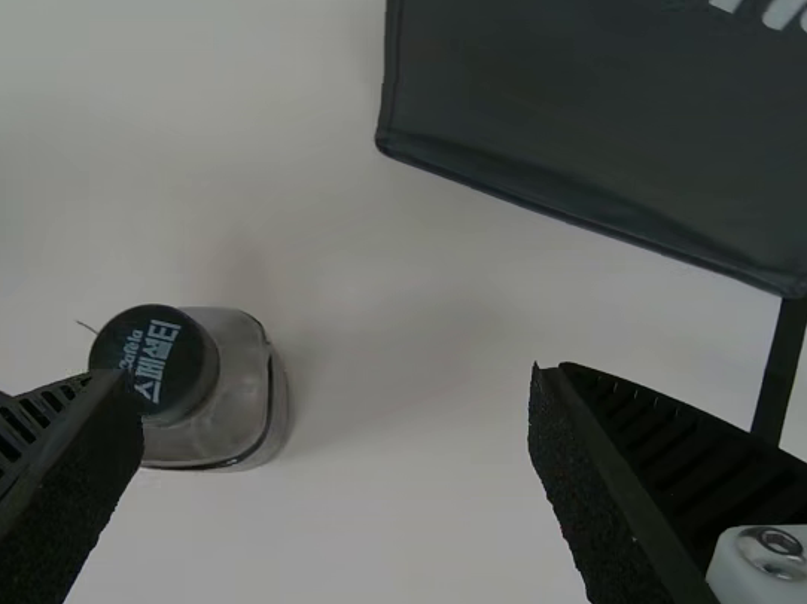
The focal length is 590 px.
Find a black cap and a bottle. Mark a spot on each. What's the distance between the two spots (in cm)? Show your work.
Black cap: pixel (152, 341), depth ≈ 18.9 cm
Bottle: pixel (212, 390), depth ≈ 19.7 cm
Offset across the image ≈ 2.4 cm
Depth offset = 19.7 - 18.9 = 0.8 cm
Straight-line distance = sqrt(offset across the image^2 + depth offset^2) = sqrt(2.4^2 + 0.8^2) = 2.5 cm
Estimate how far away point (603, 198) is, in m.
0.353
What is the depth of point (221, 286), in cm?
36.5
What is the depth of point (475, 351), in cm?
36.1
